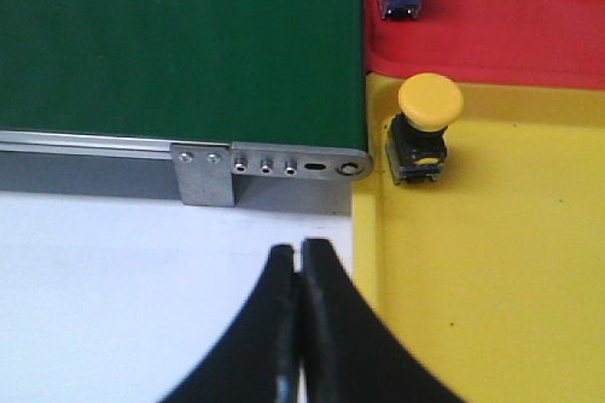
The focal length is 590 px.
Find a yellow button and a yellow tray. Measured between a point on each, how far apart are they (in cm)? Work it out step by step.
Yellow button: pixel (430, 100), depth ≈ 34.1 cm
Yellow tray: pixel (527, 273), depth ≈ 36.1 cm
Offset in the image plane ≈ 12.1 cm
Depth offset = 36.1 - 34.1 = 2.0 cm
Total distance = sqrt(offset in the image plane^2 + depth offset^2) = sqrt(12.1^2 + 2.0^2) = 12.3 cm
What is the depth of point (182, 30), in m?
0.376
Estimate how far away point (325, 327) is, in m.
0.082
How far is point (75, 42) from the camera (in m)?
0.366
